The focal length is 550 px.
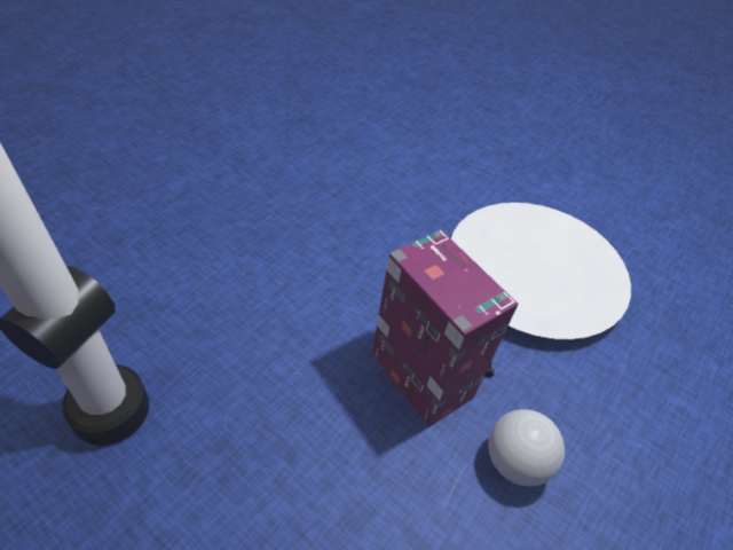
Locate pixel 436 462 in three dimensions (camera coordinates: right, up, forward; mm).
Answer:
(67, -177, 521)

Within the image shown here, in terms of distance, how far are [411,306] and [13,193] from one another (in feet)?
0.984

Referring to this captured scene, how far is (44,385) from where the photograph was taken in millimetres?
537

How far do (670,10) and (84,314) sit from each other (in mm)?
1435

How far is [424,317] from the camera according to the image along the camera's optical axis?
467 mm

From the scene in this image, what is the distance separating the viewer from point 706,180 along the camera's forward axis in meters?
0.859

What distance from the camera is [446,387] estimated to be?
0.488 m

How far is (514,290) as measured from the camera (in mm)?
668

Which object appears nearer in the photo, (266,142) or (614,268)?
(614,268)

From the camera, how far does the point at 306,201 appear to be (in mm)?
746

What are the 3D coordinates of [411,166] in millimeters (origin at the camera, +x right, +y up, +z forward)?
(67, 160, 816)

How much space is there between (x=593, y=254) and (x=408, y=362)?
0.327 metres

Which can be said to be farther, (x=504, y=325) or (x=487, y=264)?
(x=487, y=264)

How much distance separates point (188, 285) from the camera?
0.633 metres

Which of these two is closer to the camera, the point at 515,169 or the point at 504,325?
the point at 504,325

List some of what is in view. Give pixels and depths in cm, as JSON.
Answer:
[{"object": "ball", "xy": [526, 447], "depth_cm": 47.3}, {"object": "box", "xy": [439, 324], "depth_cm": 45.1}, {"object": "plate", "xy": [548, 268], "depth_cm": 69.7}]

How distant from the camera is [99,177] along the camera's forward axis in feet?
2.432

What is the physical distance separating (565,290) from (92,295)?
1.707 ft
